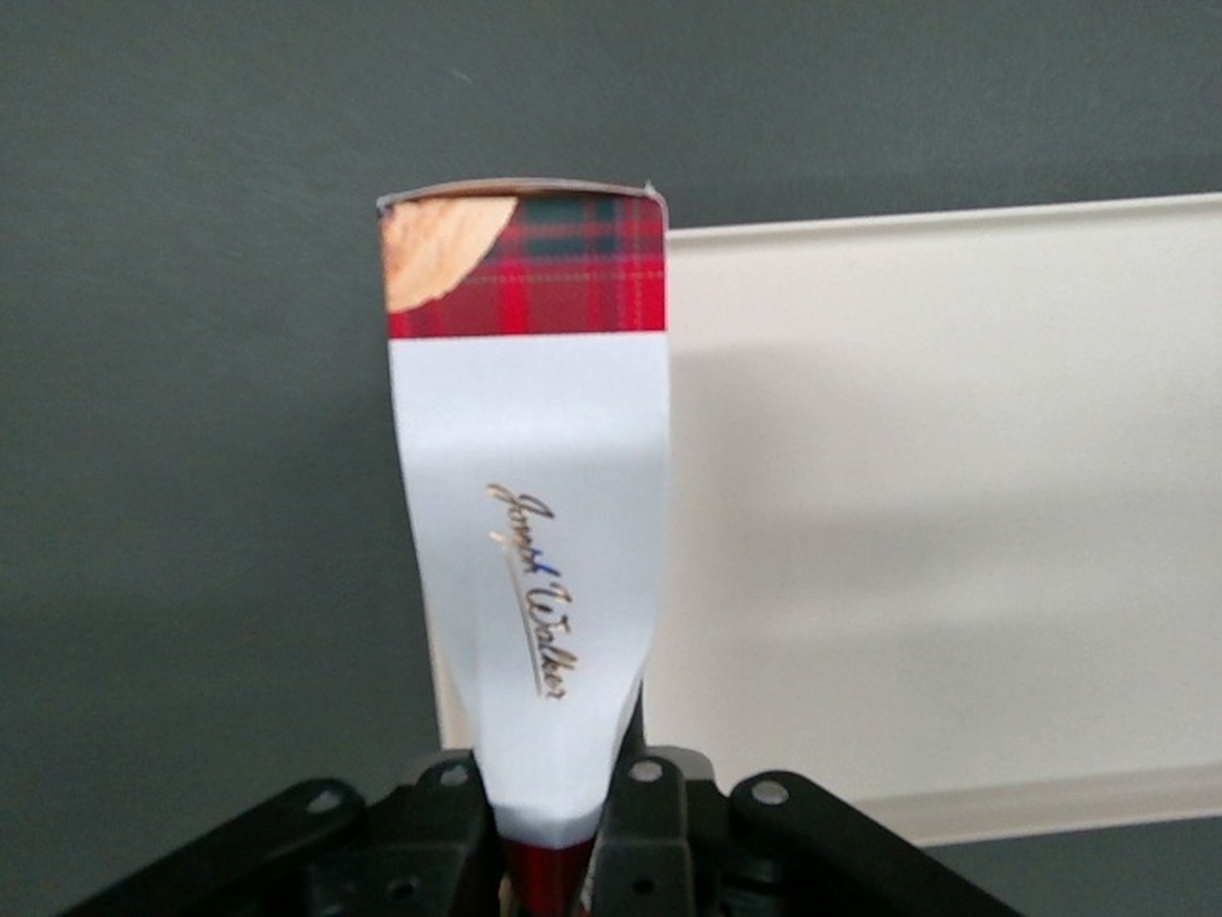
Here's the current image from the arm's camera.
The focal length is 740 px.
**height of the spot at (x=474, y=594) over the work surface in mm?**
about 197 mm

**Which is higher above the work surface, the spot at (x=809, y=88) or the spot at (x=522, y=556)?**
the spot at (x=522, y=556)

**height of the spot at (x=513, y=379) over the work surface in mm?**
about 199 mm

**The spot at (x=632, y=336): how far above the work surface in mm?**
about 198 mm

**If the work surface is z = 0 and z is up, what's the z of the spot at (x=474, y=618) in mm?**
about 197 mm

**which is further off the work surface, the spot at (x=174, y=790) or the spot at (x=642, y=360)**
the spot at (x=642, y=360)

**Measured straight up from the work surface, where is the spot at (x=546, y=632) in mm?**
about 198 mm

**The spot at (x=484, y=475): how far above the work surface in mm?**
about 198 mm

